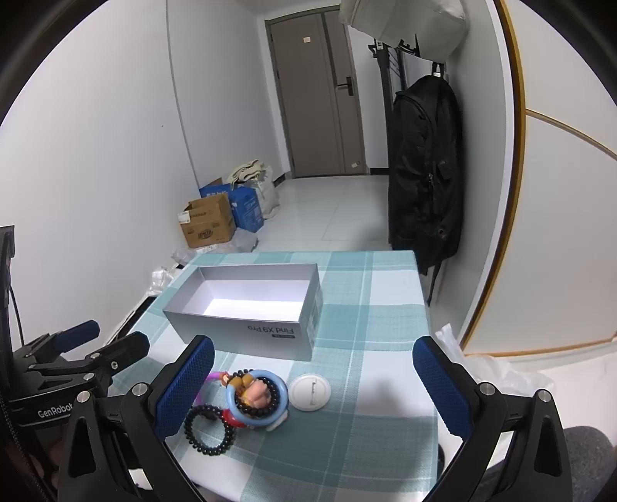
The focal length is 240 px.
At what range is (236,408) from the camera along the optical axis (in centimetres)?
16.4

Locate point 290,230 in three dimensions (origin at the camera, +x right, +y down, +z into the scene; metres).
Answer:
(-0.154, -0.237, 1.482)

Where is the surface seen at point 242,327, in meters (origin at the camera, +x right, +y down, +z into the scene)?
(-0.072, 0.060, 0.226)

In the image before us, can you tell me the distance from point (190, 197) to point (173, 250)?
343 mm

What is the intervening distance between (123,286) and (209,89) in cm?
138.4

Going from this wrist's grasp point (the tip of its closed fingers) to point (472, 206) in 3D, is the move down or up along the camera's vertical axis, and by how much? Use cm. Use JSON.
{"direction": "up", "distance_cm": 16.0}

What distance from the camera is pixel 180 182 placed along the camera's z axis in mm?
1145

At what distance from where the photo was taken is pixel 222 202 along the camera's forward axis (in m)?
1.15

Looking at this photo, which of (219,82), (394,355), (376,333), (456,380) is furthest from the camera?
(219,82)

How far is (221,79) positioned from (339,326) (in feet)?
6.34

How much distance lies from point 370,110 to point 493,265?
2247mm

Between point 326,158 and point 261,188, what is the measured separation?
1.17 meters

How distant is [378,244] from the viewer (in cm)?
120.6

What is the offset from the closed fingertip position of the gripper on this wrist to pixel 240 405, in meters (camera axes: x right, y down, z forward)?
(-0.064, 0.079, 0.040)

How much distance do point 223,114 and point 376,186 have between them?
143.4 centimetres

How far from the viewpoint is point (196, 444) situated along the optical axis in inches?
6.35

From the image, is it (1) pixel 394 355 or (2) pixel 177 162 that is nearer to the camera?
(1) pixel 394 355

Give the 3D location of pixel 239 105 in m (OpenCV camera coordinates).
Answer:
(-0.628, -1.349, 1.576)

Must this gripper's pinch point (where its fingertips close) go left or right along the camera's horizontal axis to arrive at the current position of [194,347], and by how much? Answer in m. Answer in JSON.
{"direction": "left", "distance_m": 0.053}

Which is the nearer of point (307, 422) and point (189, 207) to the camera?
point (307, 422)

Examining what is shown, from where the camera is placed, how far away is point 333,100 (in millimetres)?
1969

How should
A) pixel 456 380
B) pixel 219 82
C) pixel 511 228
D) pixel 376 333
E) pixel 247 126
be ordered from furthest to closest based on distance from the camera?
pixel 247 126
pixel 219 82
pixel 511 228
pixel 376 333
pixel 456 380

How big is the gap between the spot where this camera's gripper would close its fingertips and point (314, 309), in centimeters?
13.5

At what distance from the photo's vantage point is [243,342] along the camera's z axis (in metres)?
0.24

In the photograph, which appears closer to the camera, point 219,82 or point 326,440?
point 326,440

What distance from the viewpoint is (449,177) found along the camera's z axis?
0.39 metres

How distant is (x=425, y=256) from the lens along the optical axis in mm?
502
